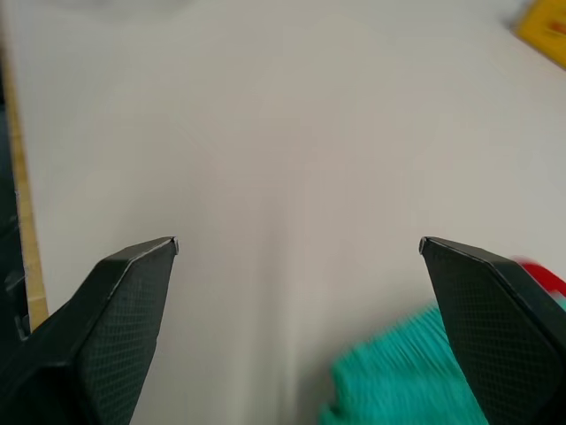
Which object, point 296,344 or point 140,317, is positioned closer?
point 140,317

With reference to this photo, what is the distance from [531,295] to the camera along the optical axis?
0.064 m

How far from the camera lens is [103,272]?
0.230ft

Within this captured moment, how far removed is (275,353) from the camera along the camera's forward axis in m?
0.167

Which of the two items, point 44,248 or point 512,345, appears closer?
point 512,345

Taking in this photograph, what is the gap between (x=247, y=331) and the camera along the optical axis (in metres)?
0.171

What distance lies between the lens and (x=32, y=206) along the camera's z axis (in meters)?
0.184

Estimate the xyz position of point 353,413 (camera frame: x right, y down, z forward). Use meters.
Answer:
(0.027, 0.077, 0.130)

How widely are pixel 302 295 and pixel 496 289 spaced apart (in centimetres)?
12.8

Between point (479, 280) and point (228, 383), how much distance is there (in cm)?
12.1

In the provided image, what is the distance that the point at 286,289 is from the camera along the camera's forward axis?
188mm

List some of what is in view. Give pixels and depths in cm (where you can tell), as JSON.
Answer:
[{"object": "red t-shirt", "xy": [541, 277]}, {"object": "shorts", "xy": [398, 385], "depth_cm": 13.5}]

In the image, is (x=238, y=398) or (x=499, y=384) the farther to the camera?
(x=238, y=398)

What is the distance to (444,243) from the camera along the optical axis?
0.304ft

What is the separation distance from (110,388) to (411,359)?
0.120 m

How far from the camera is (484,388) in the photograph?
0.231 feet

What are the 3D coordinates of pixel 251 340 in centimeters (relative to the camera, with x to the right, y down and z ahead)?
(-1.5, 6.4, 16.9)

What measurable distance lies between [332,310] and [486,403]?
11.7 centimetres
